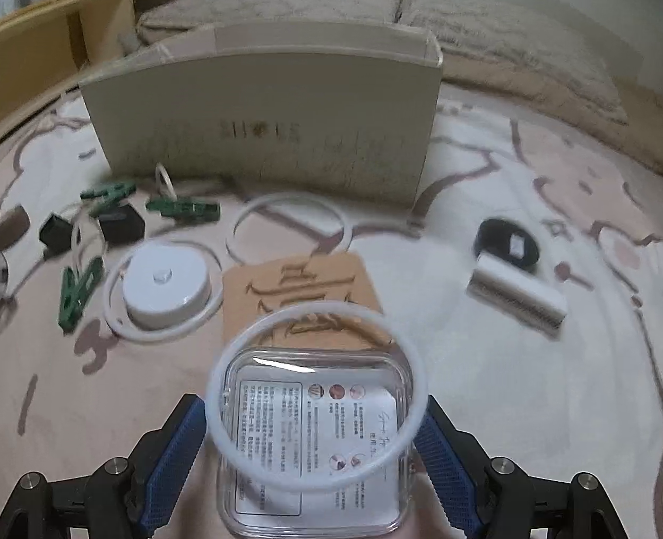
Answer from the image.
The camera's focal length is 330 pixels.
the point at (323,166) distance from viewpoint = 23.3 centimeters
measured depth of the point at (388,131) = 20.2 centimeters
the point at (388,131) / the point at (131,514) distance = 22.8 centimeters
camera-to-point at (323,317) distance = 14.2 centimeters
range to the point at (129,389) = 12.6 centimeters
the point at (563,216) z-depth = 25.6 centimeters
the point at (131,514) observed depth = 4.8 centimeters
